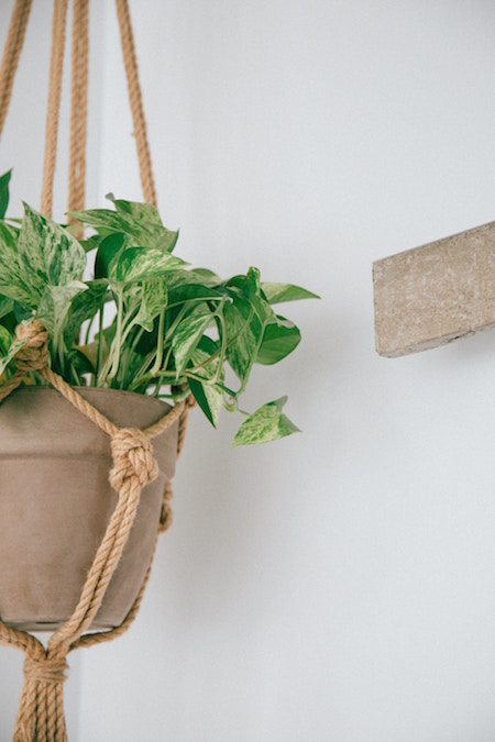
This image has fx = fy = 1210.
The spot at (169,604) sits 102 centimetres from the camera.
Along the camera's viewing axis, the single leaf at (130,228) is 82 centimetres out.
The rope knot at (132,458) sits 79 centimetres from the camera.
